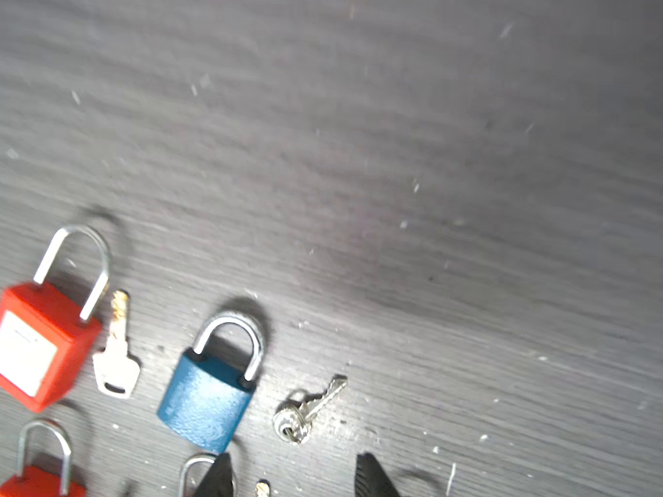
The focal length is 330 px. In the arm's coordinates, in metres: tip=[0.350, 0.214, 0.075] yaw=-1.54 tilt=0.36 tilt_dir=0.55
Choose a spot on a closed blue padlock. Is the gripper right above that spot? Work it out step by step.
Closed blue padlock: at (207, 401)
Going straight down, the gripper lands at: (319, 375)
Error right in the image ~ -0.048 m
Error up in the image ~ -0.009 m
Image right, in the arm's axes = (cos(yaw), sin(yaw)) = (cos(-1.54), sin(-1.54)) = (0.031, -1.000)
Image up, in the arm's axes = (-sin(yaw), cos(yaw)) = (1.000, 0.031)
Move = error right * image right + error up * image up = -0.048 * (0.031, -1.000) + (-0.009) * (1.000, 0.031) = (-0.010, 0.048) m
Goal = tip + move = (0.350, 0.214) + (-0.010, 0.048) = (0.340, 0.262) m
Distance to move = sqrt((-0.010)**2 + 0.048**2) = 0.049 m
Lined up (within 0.02 m)? 0.049 >= 0.02, so no
